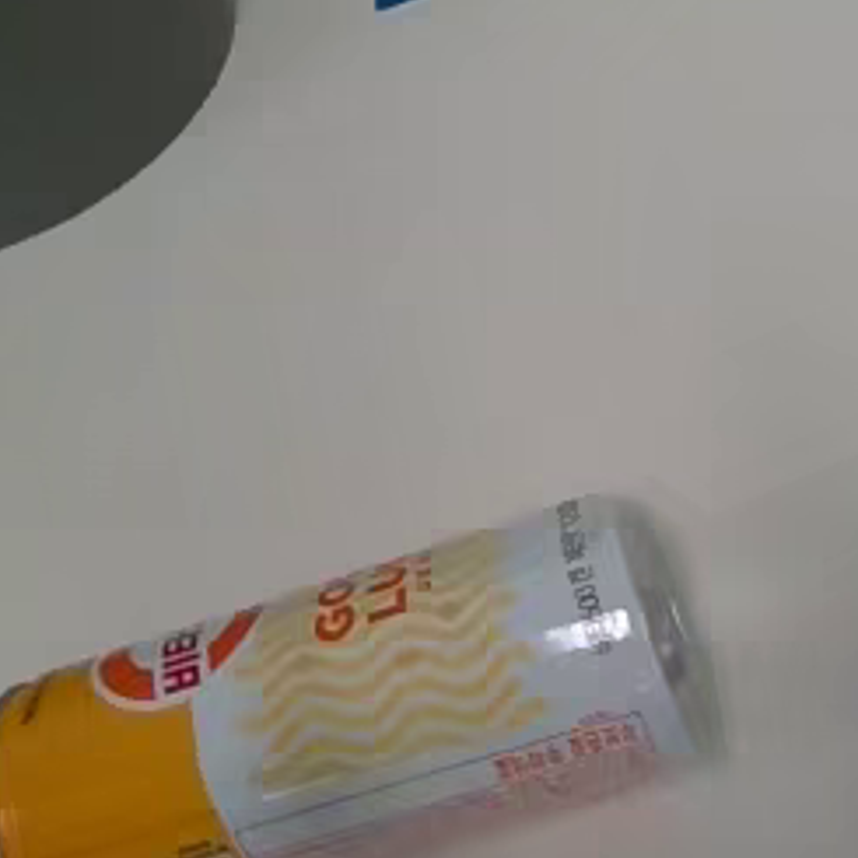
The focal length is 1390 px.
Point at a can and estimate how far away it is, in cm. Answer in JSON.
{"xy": [355, 709], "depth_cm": 24.6}
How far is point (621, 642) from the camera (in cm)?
23.8
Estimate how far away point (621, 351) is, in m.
0.34
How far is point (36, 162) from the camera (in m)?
0.42
